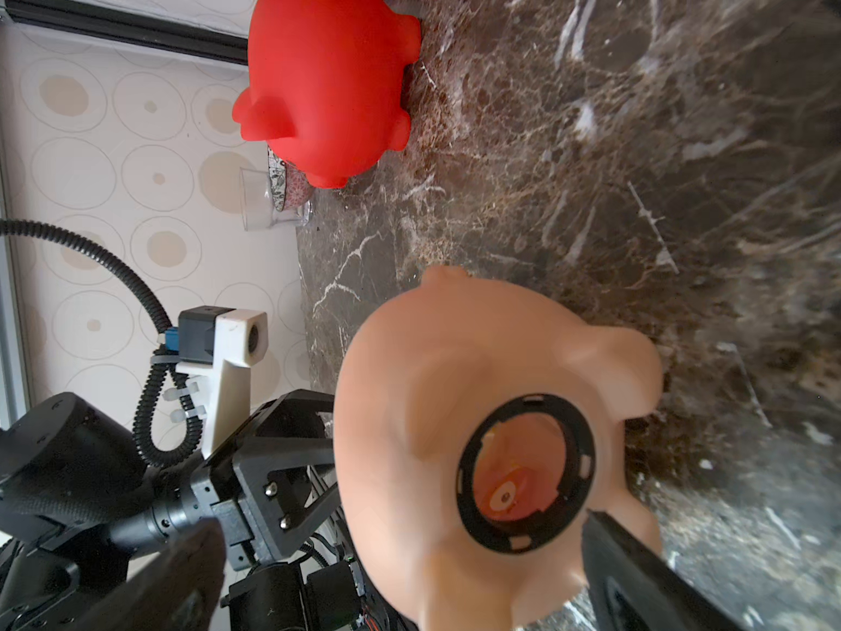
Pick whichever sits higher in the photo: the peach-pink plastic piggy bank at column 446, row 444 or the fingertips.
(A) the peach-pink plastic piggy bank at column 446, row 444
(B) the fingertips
(A)
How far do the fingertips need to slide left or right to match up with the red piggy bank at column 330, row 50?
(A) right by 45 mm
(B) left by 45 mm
(B)
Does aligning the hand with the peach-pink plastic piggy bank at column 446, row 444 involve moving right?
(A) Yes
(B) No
(A)
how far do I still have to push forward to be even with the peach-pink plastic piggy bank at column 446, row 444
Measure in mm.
7 mm.
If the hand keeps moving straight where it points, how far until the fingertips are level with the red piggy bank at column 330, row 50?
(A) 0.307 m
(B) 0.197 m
(B)
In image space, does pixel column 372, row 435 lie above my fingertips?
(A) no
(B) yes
(B)
